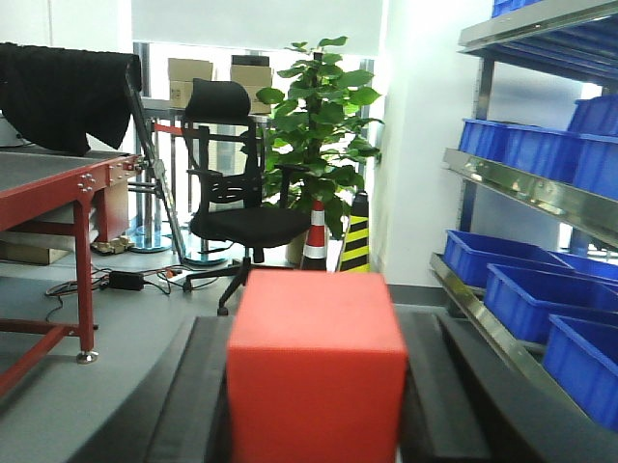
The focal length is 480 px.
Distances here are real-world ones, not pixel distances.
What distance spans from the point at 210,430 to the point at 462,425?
3.8 centimetres

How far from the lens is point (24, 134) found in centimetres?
202.0

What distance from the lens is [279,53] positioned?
3291mm

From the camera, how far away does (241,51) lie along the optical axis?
3266 millimetres

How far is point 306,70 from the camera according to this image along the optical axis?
2.906m

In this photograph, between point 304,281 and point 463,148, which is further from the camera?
point 463,148

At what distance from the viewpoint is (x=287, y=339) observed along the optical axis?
0.082 meters

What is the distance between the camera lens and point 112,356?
1989 millimetres

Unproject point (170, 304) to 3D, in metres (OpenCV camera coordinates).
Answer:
(-0.715, 0.465, 2.492)

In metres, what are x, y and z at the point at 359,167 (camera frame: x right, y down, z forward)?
(0.365, -0.339, 3.369)

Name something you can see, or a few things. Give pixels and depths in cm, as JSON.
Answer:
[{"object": "red-framed worktop", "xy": [42, 192], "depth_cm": 151.9}, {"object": "red cube", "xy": [314, 371], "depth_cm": 8.1}]

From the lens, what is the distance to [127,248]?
3.235m

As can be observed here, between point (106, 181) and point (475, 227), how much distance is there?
5.909ft

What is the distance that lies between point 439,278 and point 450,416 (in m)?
2.317

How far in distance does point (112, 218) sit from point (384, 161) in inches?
60.57

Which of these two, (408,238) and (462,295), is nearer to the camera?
(462,295)

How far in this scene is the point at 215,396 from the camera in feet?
0.256

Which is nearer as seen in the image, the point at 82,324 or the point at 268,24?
the point at 82,324
